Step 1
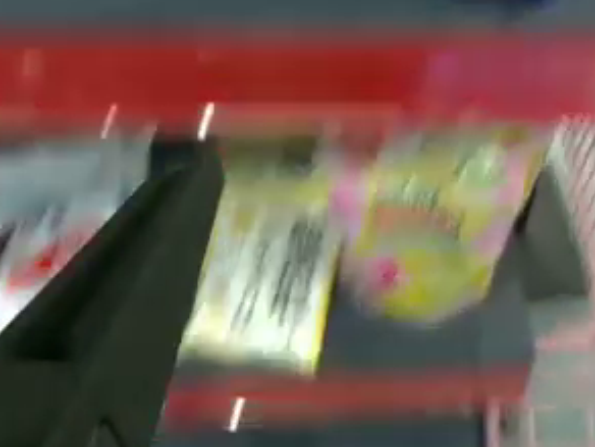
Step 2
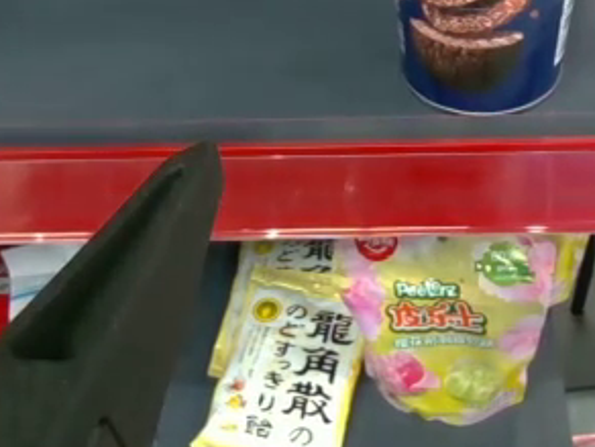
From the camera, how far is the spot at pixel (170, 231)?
Around 10.6 cm
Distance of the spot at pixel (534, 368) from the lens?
Around 62.2 cm
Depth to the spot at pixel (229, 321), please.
Around 70.4 cm
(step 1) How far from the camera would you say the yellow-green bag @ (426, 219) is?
Around 57.0 cm
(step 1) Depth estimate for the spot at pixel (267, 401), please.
Around 66.9 cm
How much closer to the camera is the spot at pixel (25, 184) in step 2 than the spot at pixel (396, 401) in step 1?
36.6 cm
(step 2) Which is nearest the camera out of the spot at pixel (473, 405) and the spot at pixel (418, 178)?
The spot at pixel (418, 178)
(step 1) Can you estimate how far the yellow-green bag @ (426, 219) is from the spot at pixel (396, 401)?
Around 19.7 cm
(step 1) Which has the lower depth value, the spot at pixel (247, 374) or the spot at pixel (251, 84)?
The spot at pixel (251, 84)
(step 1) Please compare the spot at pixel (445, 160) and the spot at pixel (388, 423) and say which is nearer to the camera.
The spot at pixel (445, 160)
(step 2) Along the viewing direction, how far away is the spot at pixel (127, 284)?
Around 9.4 cm
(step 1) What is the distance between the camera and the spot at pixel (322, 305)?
Around 66.6 cm
